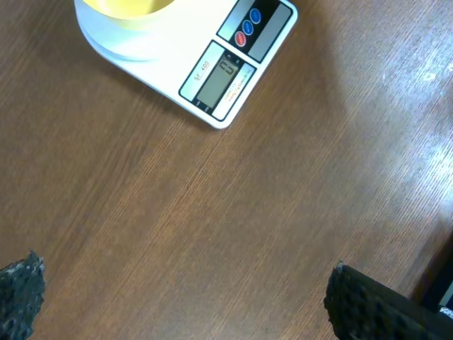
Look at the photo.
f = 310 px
camera view, up or down, to get the fingers pointed at the pale yellow bowl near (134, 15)

Up.

Would you need to slide right to line up with the pale yellow bowl?

No.

move needed by the fingertips to reach the scale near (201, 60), gripper frame
Give it in centimetres.

1.2 cm to the right; 3.5 cm up; 26.2 cm forward.

Depth of the pale yellow bowl from the viewer? Give it in centimetres.

26.2 cm.

